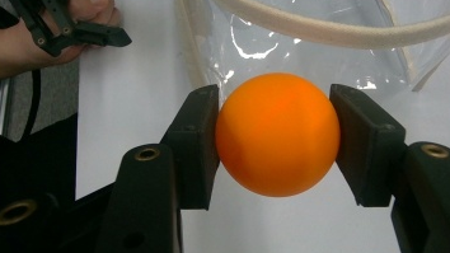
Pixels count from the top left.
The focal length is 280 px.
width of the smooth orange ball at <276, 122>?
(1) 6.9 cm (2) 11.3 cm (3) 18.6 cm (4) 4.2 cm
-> 4
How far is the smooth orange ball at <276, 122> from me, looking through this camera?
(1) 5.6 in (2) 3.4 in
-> 2
